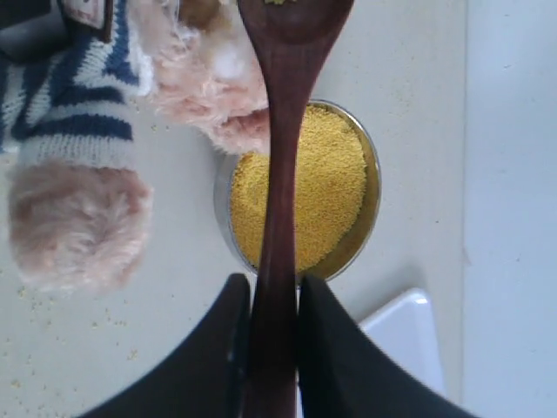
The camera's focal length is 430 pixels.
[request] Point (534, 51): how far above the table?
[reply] Approximately 2.9 inches
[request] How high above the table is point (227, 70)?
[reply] Approximately 4.2 inches
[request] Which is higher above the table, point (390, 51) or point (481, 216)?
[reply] Point (481, 216)
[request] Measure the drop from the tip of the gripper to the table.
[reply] Approximately 8.4 inches
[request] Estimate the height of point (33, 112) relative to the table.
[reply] Approximately 4.4 inches
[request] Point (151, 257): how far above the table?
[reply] Approximately 0.0 inches
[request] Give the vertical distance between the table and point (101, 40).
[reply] Approximately 4.6 inches
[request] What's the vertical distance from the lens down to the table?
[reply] Approximately 12.2 inches
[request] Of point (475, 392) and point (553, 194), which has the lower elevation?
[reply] Point (475, 392)
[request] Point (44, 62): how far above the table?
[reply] Approximately 4.4 inches
